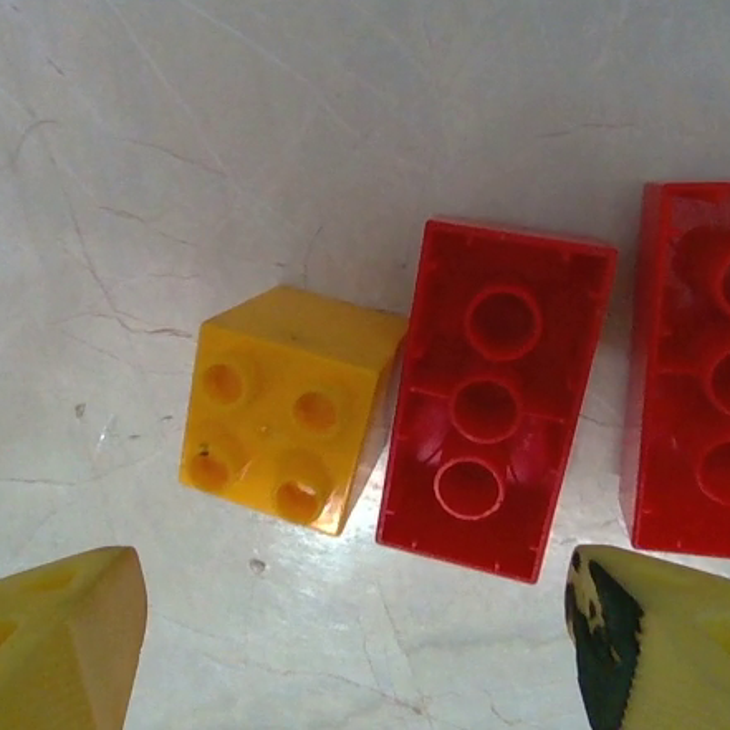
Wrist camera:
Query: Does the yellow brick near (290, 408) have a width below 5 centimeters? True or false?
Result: True.
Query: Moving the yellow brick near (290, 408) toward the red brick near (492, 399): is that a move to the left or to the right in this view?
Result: right
